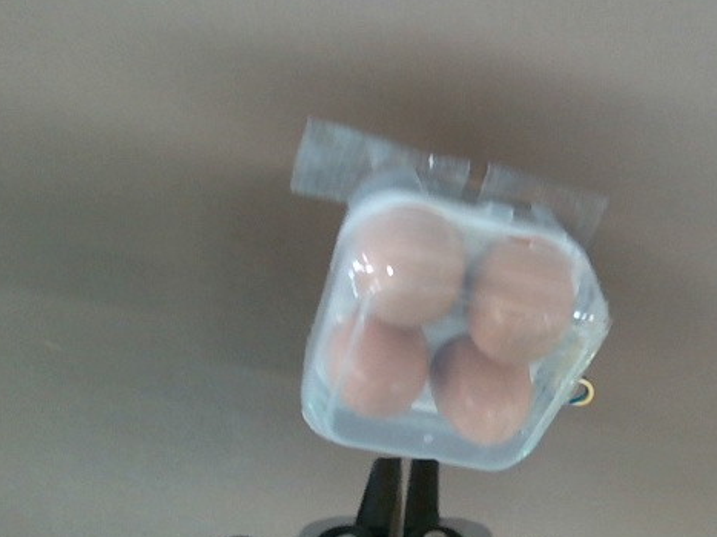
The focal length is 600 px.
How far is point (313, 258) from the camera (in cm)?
25.7
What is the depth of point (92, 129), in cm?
22.1
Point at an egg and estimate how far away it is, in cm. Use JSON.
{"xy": [484, 395], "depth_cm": 24.2}
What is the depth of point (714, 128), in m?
0.25
